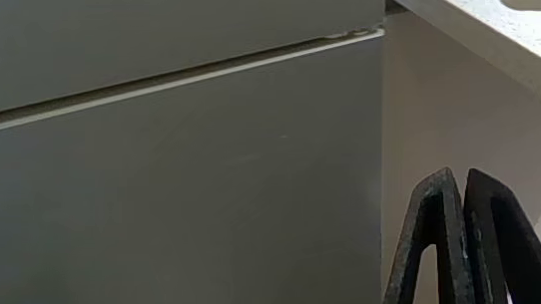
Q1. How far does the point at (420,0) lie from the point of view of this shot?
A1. 30.8 inches

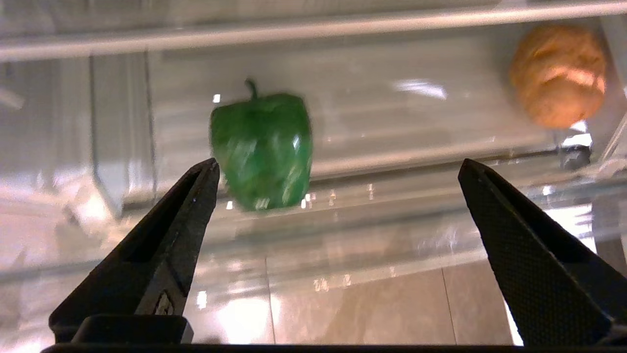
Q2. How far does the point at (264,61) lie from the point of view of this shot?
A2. 11.3 inches

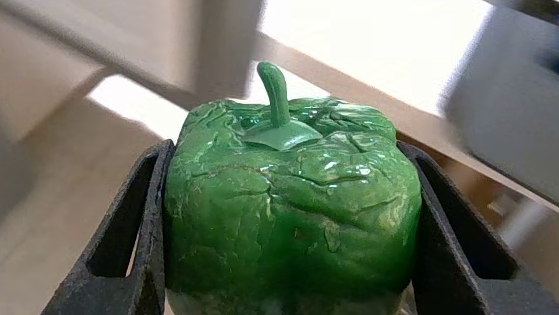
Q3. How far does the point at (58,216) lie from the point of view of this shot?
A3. 43.2 inches

